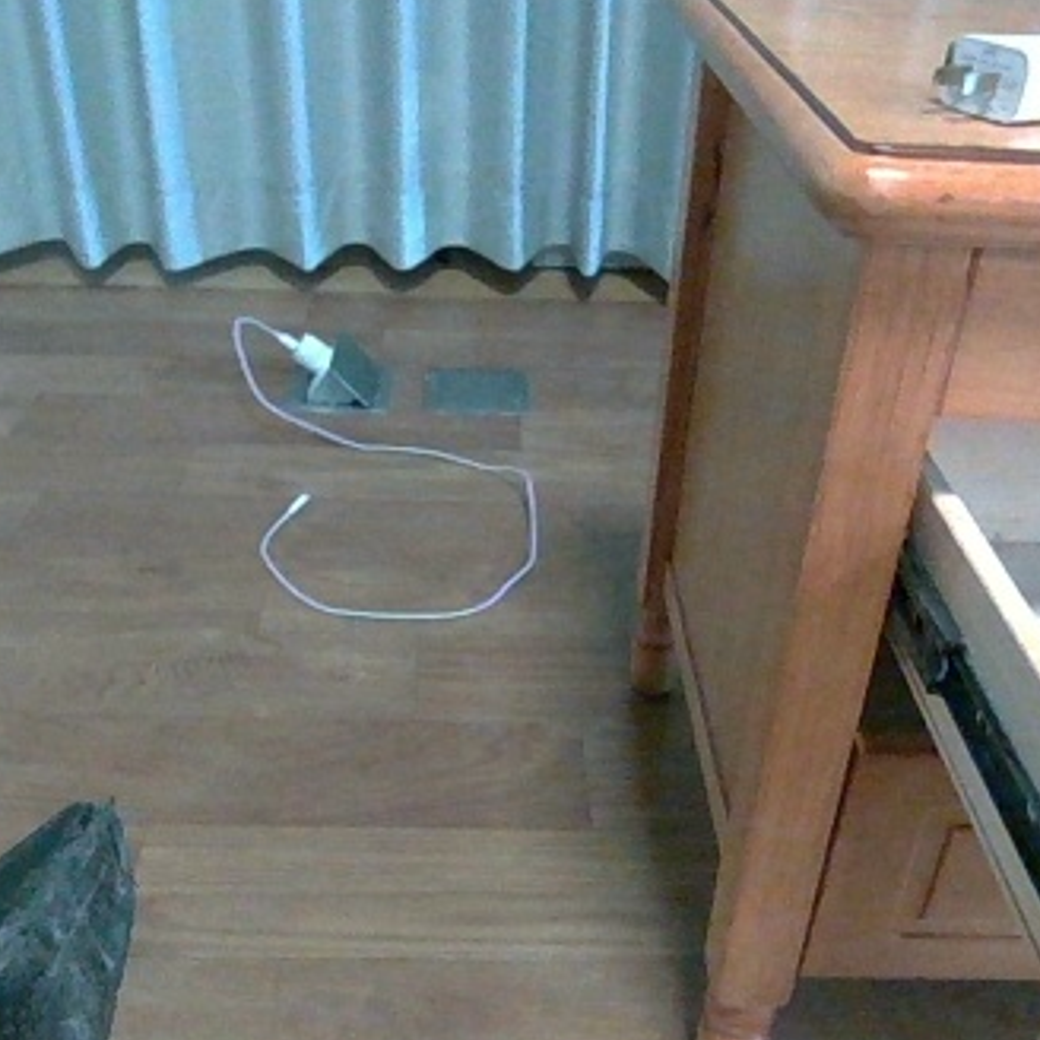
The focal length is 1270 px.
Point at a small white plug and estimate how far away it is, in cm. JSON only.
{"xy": [1009, 77], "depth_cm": 40.7}
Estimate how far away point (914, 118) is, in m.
0.414
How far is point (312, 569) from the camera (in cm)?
111.6
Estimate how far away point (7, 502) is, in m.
1.184
